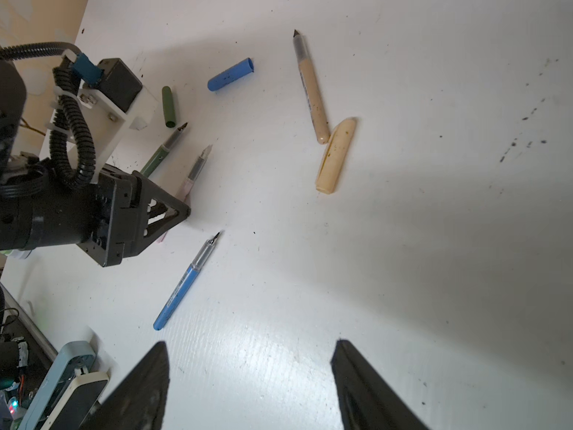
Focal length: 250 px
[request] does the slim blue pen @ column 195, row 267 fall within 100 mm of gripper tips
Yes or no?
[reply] no
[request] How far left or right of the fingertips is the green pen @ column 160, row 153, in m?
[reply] 0.113 m to the left
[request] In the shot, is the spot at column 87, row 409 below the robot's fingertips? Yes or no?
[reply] yes
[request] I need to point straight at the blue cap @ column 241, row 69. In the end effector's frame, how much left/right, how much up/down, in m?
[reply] 0.007 m to the left, 0.099 m up
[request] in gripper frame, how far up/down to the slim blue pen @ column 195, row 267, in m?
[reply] 0.072 m down
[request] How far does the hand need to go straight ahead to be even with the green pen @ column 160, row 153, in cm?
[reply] 25.5 cm
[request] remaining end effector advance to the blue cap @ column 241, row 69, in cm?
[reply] 24.6 cm
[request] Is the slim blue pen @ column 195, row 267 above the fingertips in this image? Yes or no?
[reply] yes
